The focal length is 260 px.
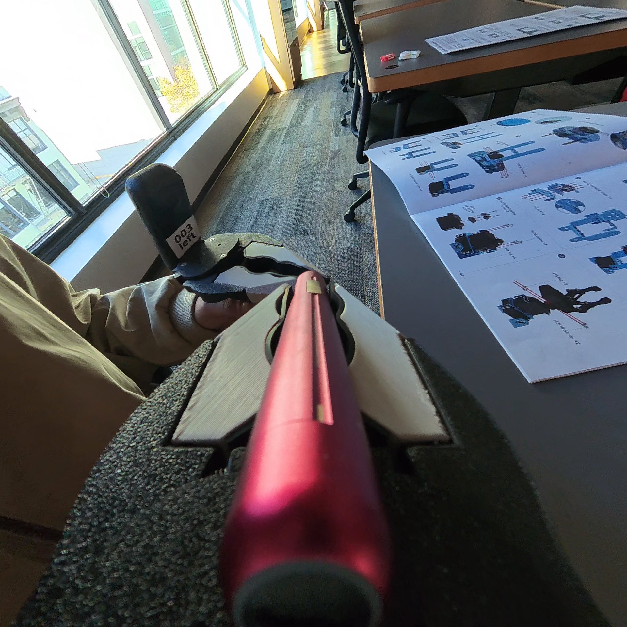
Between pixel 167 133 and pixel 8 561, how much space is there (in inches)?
104.97

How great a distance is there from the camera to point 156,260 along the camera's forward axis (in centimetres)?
169.6

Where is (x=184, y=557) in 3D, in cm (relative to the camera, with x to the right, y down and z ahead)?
(-2.1, 3.9, 4.2)

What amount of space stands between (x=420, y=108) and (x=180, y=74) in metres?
2.36

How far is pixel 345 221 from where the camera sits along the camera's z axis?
1.61 metres

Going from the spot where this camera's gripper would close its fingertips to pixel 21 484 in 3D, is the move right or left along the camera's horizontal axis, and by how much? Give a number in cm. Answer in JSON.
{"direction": "left", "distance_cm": 18.1}

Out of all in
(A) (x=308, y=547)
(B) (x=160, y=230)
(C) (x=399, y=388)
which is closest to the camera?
(A) (x=308, y=547)

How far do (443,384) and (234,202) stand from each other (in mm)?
2232

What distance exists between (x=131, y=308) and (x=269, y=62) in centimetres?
463.3

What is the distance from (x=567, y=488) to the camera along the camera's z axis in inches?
5.56

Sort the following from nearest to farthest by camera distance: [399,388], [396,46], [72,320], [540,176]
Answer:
[399,388] → [540,176] → [72,320] → [396,46]

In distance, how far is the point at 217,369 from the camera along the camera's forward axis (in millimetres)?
82

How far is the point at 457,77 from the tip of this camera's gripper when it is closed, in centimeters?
86.2

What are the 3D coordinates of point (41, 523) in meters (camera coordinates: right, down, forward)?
(-0.170, 0.131, 0.164)

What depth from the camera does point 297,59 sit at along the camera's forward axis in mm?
3928

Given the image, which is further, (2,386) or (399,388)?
(2,386)

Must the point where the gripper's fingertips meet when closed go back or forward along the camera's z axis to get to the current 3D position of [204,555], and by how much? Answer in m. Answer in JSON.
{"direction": "back", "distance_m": 0.110}

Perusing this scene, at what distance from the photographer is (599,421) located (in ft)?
0.51

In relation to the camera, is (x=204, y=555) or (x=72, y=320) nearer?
(x=204, y=555)

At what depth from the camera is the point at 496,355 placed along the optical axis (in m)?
0.19

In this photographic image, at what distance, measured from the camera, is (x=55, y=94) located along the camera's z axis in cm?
139.8

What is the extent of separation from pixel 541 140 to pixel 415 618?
0.47 metres

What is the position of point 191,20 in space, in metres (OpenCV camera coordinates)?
(-1.152, -2.773, 2.492)

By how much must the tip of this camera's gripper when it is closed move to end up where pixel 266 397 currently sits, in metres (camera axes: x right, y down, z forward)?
(-0.010, 0.034, -0.094)

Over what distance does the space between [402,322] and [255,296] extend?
0.422 ft

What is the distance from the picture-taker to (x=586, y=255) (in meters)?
0.23

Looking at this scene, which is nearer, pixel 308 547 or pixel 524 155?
pixel 308 547
